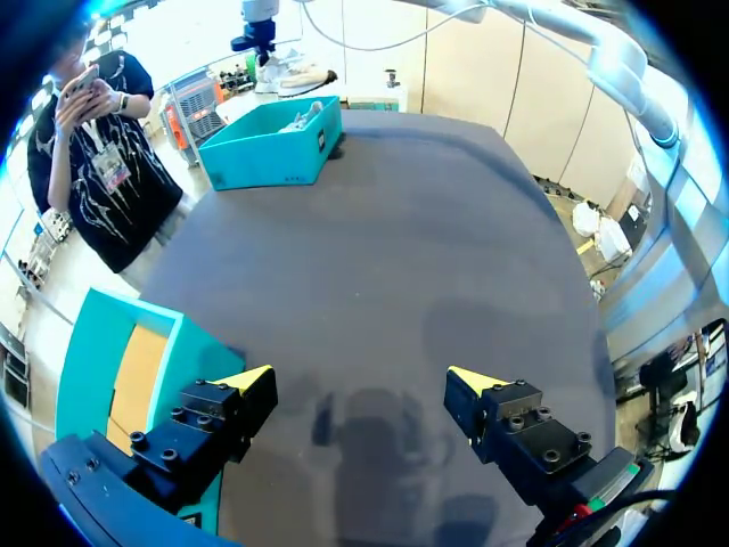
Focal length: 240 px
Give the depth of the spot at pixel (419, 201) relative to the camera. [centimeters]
48.1 centimeters or so.
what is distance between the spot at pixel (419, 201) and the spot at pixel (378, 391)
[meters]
About 0.380 meters, straight-line.
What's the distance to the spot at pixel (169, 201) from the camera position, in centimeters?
Maybe 53.9 centimeters.
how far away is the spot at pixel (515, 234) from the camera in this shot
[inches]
16.8 inches from the camera.
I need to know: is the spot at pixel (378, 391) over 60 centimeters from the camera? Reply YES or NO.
NO
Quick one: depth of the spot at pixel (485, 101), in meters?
1.487 meters or so.
